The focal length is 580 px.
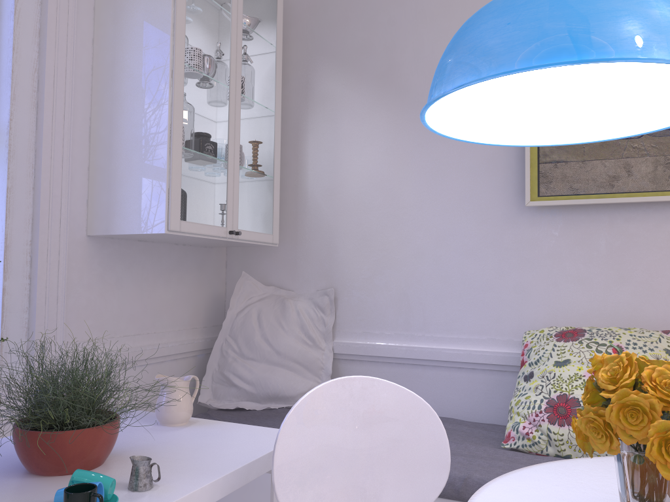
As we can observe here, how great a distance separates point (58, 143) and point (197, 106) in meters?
0.52

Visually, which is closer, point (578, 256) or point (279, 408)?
point (578, 256)

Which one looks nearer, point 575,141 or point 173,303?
point 575,141

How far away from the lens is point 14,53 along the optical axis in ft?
6.63

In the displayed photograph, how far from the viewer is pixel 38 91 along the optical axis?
6.89 ft

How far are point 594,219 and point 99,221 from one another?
6.50ft

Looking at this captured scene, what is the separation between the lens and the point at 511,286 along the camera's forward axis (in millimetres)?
2506

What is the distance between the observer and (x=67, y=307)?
7.11 ft

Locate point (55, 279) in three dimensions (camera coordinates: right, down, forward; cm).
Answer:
(-102, 10, 212)

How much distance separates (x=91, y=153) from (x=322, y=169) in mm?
1096

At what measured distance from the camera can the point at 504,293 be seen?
99.2 inches

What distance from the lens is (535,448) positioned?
6.50ft

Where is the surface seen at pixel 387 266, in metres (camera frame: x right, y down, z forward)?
(0.25, 0.07, 2.74)

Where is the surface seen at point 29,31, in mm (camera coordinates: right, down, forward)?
(-1092, -785, 2075)

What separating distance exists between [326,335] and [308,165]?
2.83 ft

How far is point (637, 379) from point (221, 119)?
76.1 inches

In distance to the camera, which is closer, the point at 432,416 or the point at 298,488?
the point at 298,488

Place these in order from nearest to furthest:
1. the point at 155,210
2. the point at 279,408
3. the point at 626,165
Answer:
the point at 155,210, the point at 626,165, the point at 279,408

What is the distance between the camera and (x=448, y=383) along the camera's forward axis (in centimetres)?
260

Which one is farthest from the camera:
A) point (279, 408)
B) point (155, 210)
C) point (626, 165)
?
point (279, 408)

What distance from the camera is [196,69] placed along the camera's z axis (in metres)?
2.26

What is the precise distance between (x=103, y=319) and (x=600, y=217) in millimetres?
2061

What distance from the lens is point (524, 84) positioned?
4.57 ft
